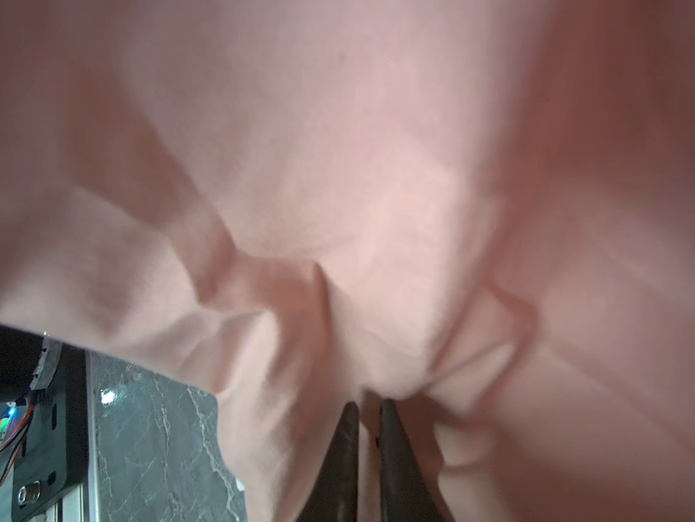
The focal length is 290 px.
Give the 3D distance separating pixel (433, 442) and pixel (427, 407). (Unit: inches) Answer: 0.4
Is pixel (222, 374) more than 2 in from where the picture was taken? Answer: Yes
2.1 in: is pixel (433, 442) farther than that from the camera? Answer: Yes
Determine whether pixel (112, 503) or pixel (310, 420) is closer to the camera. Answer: pixel (310, 420)
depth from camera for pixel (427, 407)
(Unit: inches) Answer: 3.8
